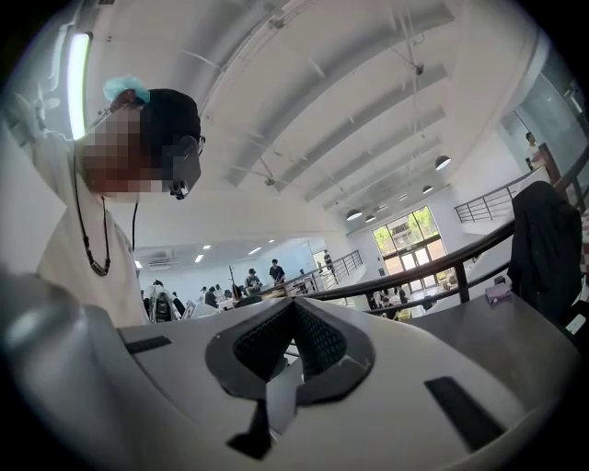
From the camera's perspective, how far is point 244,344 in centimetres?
6.3

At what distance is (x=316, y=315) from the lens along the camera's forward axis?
84mm

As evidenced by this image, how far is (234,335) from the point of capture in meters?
0.064

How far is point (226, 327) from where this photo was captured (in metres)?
0.069

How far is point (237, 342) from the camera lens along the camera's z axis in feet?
0.199

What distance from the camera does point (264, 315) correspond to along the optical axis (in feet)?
0.278

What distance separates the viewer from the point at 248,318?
0.079 meters

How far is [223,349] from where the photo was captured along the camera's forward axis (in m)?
0.055
